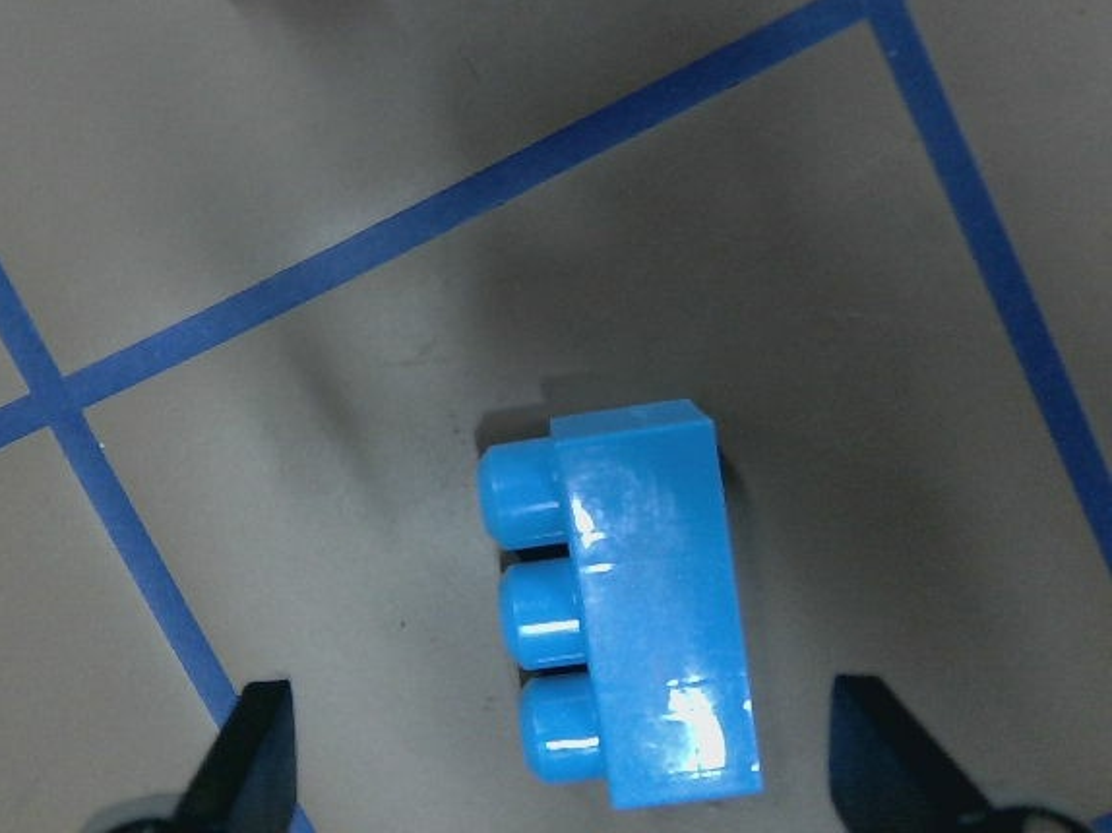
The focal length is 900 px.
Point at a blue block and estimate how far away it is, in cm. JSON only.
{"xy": [622, 489], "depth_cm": 19.5}
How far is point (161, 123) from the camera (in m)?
0.216
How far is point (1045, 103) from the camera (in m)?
0.214
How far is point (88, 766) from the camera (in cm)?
23.9
